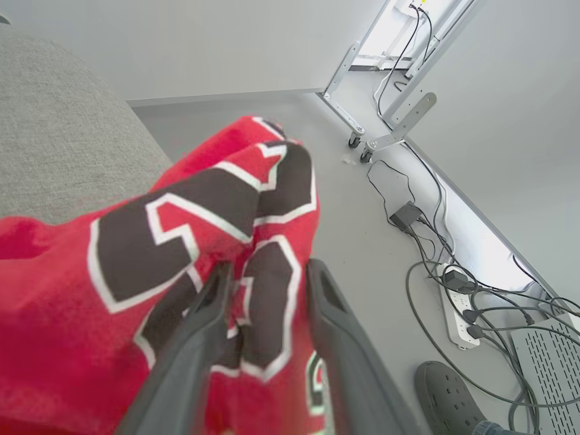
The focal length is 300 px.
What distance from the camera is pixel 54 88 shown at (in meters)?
0.223

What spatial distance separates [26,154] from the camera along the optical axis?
0.177 m

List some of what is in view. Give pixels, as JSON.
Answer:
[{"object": "shoe", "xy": [444, 393]}]

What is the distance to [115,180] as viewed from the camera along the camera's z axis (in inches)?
7.73

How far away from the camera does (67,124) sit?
8.17 inches

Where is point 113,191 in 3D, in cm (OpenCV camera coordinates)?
(-11.8, -1.7, 19.0)

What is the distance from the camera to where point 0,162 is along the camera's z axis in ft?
0.542

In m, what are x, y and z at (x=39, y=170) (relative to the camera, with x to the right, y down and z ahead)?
(-0.160, -0.030, 0.175)

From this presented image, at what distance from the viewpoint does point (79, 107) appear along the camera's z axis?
0.223 m

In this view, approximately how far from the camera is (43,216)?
0.158 metres

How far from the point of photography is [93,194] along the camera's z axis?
18.2 cm

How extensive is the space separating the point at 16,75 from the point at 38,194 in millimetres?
130
